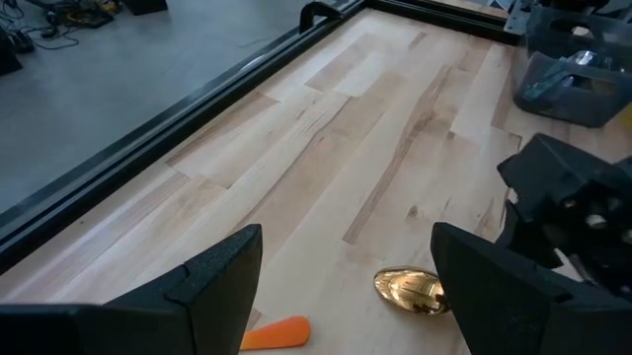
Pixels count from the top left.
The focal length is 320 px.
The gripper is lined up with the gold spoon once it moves 6.6 cm right and 12.2 cm down.
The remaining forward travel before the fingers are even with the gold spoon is 12.7 cm.
